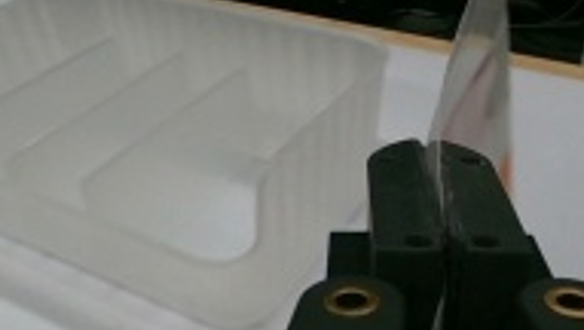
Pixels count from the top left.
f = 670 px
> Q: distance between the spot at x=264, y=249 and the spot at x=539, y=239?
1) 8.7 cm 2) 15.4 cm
2)
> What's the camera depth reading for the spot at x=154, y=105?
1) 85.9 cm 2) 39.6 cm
2)
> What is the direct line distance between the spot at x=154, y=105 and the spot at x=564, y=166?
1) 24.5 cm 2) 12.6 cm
1)
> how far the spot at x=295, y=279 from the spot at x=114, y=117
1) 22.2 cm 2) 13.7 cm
2)
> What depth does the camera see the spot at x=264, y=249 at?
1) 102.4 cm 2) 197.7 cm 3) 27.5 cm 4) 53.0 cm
3)
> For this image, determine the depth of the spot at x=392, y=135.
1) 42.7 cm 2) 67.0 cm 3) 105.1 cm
1)
